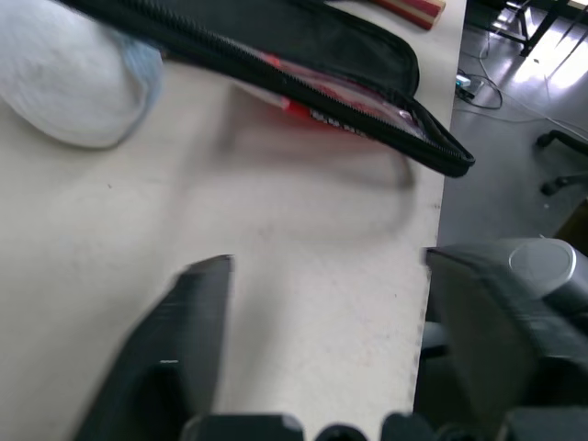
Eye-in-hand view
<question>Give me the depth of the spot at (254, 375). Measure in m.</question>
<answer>0.153 metres.</answer>
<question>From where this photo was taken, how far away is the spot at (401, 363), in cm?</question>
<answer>16.8 centimetres.</answer>
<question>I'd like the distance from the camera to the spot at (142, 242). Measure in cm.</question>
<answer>17.6 centimetres.</answer>
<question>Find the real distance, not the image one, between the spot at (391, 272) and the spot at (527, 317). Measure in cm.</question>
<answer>13.1 centimetres.</answer>
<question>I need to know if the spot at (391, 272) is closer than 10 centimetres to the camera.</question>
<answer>No.</answer>
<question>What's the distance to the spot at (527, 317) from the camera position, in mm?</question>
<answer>65 millimetres.</answer>
